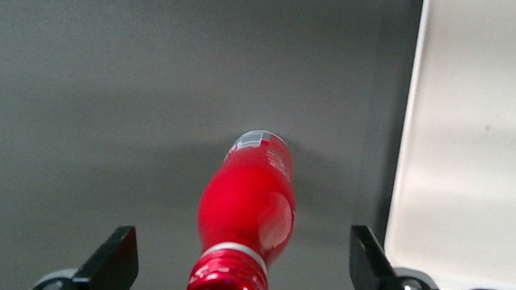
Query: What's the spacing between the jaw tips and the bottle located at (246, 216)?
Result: 0.9 cm.
